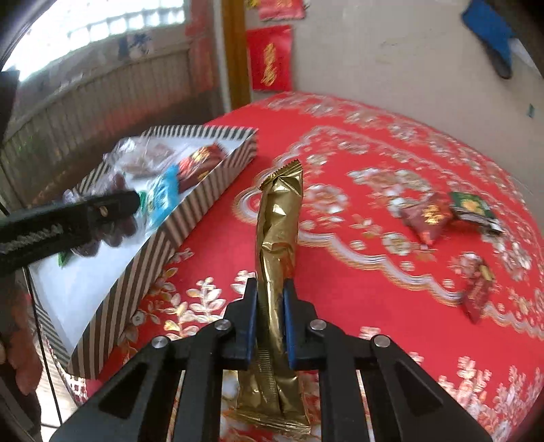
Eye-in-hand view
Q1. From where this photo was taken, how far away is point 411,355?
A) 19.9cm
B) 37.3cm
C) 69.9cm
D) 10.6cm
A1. D) 10.6cm

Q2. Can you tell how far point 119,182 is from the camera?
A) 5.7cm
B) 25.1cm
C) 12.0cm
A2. C) 12.0cm

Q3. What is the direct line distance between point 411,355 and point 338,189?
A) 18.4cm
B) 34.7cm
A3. A) 18.4cm

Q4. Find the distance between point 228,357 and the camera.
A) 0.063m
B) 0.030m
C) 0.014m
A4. A) 0.063m

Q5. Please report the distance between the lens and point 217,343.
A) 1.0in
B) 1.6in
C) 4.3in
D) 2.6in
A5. D) 2.6in

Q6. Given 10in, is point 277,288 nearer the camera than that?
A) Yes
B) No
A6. A) Yes

